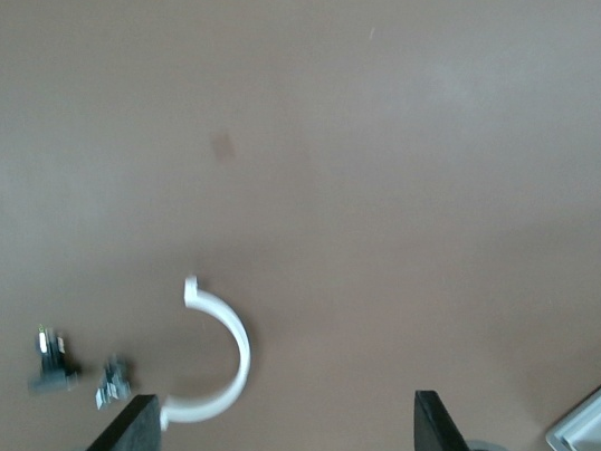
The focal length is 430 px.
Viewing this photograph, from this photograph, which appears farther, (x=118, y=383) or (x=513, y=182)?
(x=118, y=383)

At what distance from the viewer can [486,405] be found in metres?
0.55

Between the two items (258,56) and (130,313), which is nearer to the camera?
(258,56)

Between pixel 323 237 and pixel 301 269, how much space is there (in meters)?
0.05

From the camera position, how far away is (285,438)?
22.36 inches

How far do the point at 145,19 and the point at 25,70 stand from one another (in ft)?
0.51

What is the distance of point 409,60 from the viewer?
1.648 feet

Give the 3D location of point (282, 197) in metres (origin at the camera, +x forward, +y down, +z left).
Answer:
(0.527, -0.034, 0.022)

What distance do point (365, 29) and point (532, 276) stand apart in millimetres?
362

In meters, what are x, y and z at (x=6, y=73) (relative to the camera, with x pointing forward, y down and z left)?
(0.518, -0.177, 0.342)

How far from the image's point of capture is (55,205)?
537mm

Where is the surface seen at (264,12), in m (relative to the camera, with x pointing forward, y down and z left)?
(0.501, -0.242, 0.041)

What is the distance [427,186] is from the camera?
520mm

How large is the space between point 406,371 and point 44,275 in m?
0.47

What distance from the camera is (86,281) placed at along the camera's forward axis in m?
0.55

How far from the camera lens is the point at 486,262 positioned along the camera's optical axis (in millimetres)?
529

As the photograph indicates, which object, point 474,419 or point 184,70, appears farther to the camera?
point 474,419

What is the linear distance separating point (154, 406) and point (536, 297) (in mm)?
520

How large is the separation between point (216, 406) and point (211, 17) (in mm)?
475

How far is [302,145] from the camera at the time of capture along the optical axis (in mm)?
518

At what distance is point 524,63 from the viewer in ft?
1.64
